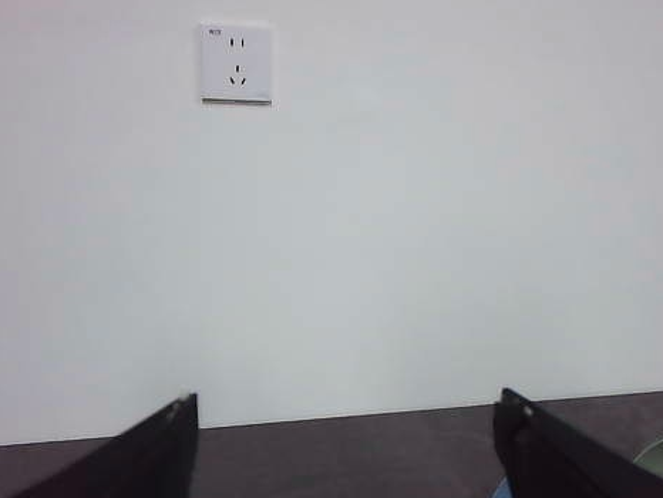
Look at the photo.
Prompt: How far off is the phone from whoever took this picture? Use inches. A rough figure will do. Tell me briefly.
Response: I don't see any phone in this image.

Prompt: Next, the distance between the socket near 236,63 and the spot at 537,491. Use inches. A rough figure will do. Answer in a sentence.
Response: The segment joining the socket near 236,63 and the spot at 537,491 has a length of 30 inches.

